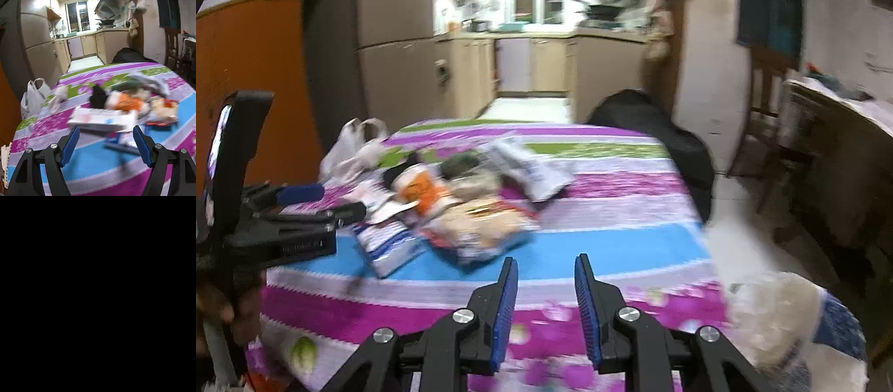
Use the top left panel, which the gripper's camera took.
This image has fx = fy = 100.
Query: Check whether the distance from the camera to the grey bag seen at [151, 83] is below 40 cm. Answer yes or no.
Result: yes
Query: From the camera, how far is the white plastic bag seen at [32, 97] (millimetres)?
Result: approx. 487 mm
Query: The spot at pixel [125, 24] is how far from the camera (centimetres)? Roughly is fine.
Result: approx. 140 cm
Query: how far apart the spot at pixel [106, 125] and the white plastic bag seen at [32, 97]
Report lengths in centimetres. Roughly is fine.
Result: approx. 54 cm
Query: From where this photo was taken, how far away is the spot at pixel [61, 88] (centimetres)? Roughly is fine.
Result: approx. 28 cm
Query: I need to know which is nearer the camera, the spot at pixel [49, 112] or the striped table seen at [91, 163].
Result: the striped table seen at [91, 163]
